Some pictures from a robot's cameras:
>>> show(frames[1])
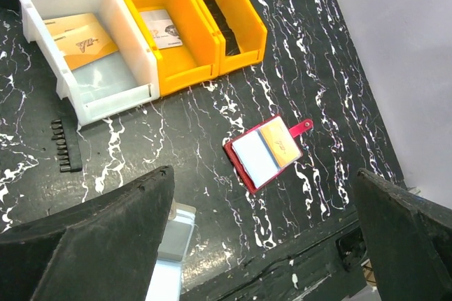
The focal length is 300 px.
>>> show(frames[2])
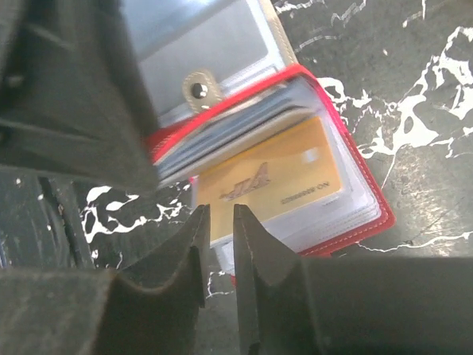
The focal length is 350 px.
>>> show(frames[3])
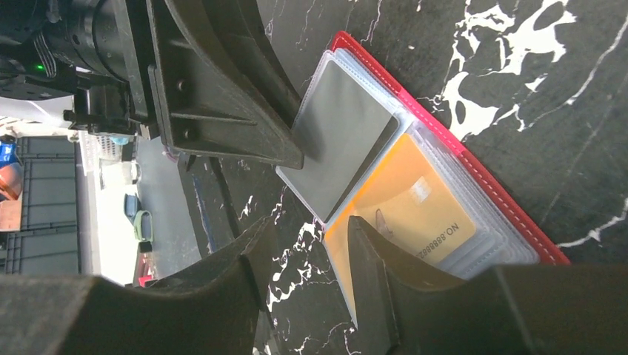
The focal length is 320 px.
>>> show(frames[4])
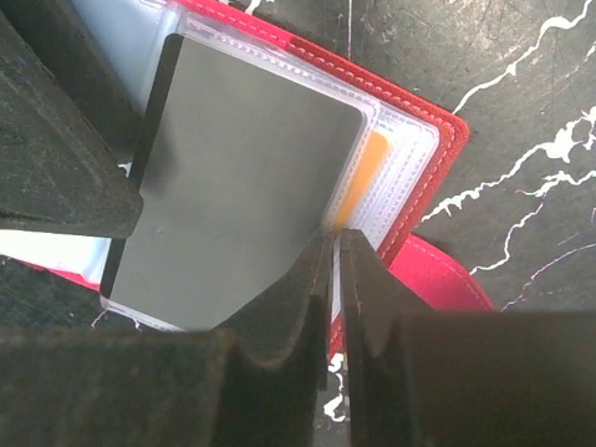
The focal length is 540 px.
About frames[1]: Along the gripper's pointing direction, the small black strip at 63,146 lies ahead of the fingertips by 16.5 cm.
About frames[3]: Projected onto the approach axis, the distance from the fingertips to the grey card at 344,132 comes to 5.2 cm.
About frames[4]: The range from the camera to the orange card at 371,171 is 14.9 cm.
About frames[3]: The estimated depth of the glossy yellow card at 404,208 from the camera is 14.2 cm.
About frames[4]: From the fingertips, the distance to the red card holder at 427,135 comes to 3.8 cm.
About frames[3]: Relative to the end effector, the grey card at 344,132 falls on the right.
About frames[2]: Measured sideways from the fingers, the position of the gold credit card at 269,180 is 2.3 cm right.
